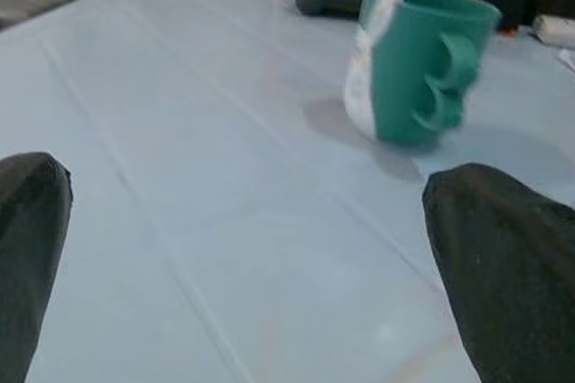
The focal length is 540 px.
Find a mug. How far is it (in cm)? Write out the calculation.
Location: (423, 35)
Endpoints: (355, 51), (474, 80)
Apparent size = √((474 - 355)² + (80 - 51)²) = 122 px
Physical size ≈ 7.0 cm
Distance from the camera = focal length × physical size / apparent size = 540 × 7.0 / 122 = 31.0 cm
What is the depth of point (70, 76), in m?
0.41
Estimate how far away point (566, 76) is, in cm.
53.8
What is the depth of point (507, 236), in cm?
7.6
